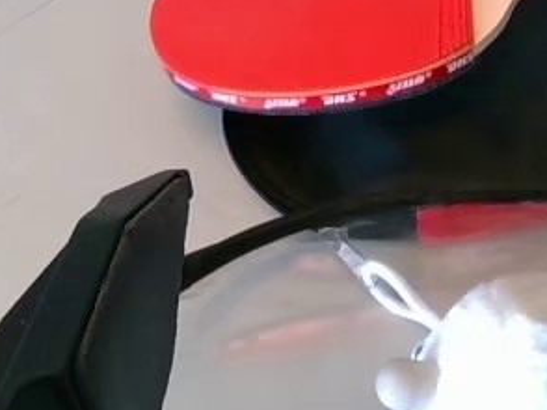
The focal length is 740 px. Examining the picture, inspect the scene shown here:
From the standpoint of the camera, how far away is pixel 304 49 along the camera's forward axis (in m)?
0.296

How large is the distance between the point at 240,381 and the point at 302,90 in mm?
110

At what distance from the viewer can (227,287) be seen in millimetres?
290

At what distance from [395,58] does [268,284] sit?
100 millimetres

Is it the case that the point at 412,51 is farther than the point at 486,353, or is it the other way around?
the point at 412,51

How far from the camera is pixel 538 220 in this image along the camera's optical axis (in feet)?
0.842

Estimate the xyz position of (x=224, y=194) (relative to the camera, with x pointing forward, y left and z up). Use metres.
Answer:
(0.320, 0.020, 0.005)

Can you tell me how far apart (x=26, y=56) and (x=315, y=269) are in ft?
0.777

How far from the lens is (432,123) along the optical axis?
30.4 centimetres

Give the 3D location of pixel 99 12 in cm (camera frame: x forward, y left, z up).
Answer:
(43.6, 10.1, 11.3)

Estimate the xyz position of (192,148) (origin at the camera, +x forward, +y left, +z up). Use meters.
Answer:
(0.342, 0.036, 0.026)

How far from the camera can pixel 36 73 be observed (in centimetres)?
41.4

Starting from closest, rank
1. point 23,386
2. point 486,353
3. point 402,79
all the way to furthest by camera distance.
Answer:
point 23,386 < point 486,353 < point 402,79

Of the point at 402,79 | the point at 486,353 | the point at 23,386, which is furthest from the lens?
the point at 402,79

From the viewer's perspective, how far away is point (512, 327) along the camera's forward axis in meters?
0.196

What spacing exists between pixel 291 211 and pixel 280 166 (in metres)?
0.026

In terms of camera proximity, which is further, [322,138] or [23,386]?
[322,138]

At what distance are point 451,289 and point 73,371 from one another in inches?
7.71

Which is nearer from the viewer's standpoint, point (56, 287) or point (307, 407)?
point (56, 287)

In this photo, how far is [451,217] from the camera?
26.8 centimetres

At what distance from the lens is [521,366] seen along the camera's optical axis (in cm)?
19.1

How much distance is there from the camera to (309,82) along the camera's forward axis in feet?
0.936

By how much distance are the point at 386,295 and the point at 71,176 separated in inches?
6.63
